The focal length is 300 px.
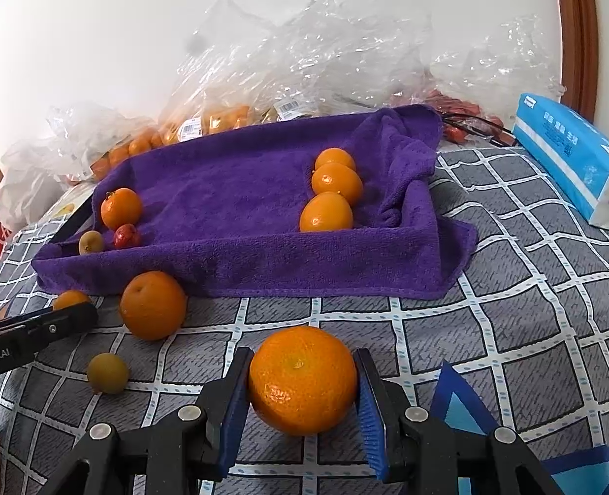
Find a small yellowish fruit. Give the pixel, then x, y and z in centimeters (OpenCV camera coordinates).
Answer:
(108,373), at (-10.6, 6.4, 12.8)

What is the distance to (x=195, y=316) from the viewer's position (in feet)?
0.560

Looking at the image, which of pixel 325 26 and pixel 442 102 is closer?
pixel 325 26

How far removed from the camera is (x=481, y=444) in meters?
0.060

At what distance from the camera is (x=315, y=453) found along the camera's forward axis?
0.099 metres

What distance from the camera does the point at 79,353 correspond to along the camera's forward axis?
157 mm

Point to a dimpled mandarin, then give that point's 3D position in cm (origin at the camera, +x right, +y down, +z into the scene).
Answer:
[304, 382], at (0.0, 4.3, 9.0)

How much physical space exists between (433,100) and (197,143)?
0.944ft

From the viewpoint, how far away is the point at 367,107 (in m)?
0.337

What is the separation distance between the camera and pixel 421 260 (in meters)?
0.143

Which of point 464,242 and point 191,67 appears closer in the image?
point 464,242

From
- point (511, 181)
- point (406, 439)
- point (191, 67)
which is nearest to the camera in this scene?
point (406, 439)

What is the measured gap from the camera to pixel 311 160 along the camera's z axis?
0.278m

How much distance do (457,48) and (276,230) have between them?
0.413m

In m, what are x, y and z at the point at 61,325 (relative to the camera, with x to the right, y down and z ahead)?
(-0.150, 0.043, 0.138)

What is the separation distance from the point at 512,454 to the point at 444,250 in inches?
5.22

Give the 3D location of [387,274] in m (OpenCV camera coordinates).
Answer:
(0.042, 0.013, 0.150)

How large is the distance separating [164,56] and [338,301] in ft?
1.711

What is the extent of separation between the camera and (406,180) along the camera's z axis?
0.178 metres

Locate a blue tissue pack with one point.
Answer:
[586,161]
